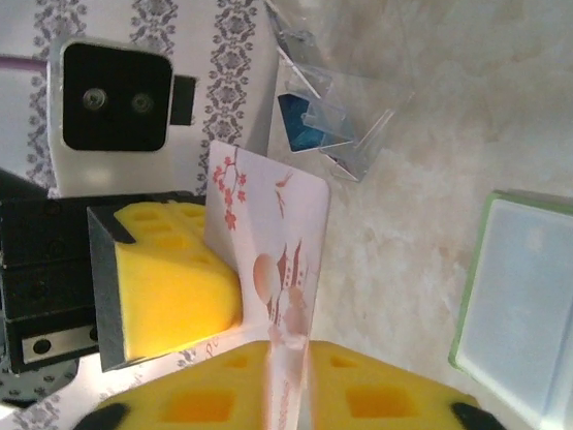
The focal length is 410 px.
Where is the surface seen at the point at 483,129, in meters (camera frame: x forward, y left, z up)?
(0.238, -0.117, 0.051)

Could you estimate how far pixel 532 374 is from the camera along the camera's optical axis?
0.19 m

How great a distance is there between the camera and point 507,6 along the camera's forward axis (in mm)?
227

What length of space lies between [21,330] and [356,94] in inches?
13.17

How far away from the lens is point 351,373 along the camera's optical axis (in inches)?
2.90

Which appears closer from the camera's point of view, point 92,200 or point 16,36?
point 92,200

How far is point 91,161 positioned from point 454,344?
22.3cm

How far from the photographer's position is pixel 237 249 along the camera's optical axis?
0.11 meters

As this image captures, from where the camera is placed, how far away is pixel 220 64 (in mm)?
695

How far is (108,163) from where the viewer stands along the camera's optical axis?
6.71 inches

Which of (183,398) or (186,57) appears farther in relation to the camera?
(186,57)

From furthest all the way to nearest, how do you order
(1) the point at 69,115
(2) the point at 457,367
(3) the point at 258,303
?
(2) the point at 457,367 > (1) the point at 69,115 > (3) the point at 258,303

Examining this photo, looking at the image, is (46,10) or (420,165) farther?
(46,10)

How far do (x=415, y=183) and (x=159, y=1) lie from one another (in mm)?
564

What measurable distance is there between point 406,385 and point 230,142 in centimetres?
68.4

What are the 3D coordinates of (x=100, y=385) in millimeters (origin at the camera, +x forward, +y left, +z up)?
(674, 308, -282)

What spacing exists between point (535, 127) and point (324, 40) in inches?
13.10

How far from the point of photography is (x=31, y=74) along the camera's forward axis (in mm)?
610

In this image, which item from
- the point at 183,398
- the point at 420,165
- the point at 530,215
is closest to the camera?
the point at 183,398

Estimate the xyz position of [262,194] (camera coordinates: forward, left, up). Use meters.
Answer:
(0.099, 0.006, 0.005)

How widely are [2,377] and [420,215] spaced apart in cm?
28.5

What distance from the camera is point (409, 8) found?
1.046ft

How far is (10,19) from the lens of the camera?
0.59 meters
